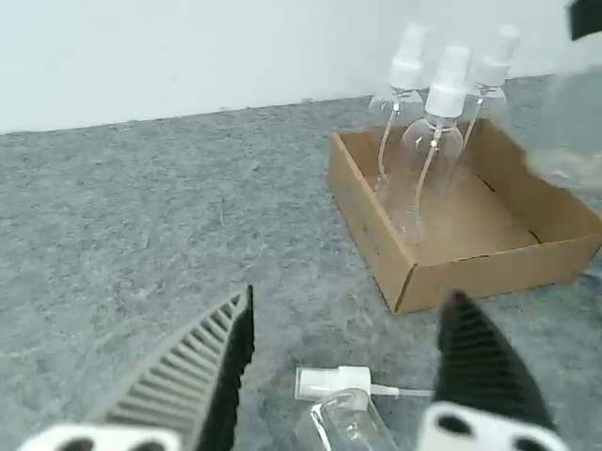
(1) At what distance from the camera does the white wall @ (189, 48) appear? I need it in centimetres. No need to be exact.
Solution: It's about 46 centimetres away.
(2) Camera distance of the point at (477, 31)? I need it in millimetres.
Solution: Estimated at 553 millimetres.
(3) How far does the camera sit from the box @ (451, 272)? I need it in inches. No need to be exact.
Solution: It's roughly 11 inches from the lens.
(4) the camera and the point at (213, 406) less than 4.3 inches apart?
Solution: Yes
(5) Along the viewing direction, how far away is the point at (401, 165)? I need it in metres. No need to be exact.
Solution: 0.33 metres.
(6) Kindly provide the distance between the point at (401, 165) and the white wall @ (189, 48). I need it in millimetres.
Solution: 279 millimetres or so.
